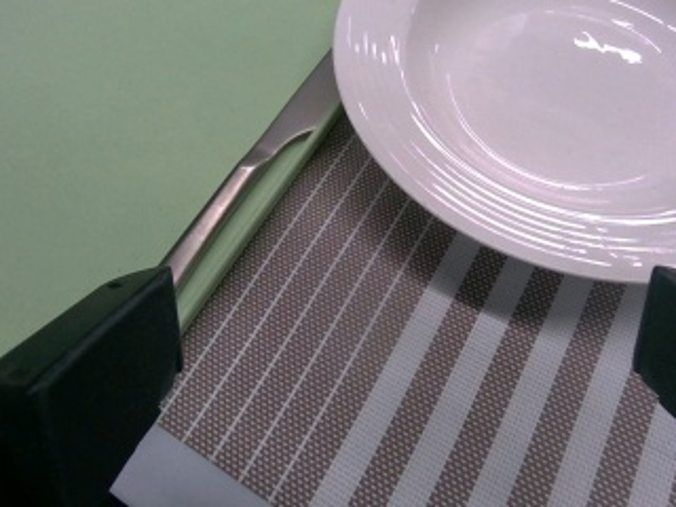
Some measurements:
<question>What is the depth value of pixel (x=129, y=170), in inches? Use a full sentence.</question>
<answer>The distance between the lens and pixel (x=129, y=170) is 8 inches.</answer>
<question>Relative to the camera, is pixel (x=108, y=165) farther off than pixel (x=489, y=277)?</question>
<answer>yes</answer>
<question>Depth-wise, pixel (x=161, y=368) or pixel (x=622, y=208): which comes first? Use a full sentence.</question>
<answer>From the camera's viewpoint, the closer of pixel (x=161, y=368) and pixel (x=622, y=208) is pixel (x=161, y=368).</answer>
<question>Looking at this photo, what's the depth of pixel (x=79, y=279), in inches? Use a full sentence.</question>
<answer>Measured from the camera, pixel (x=79, y=279) is 8 inches away.</answer>
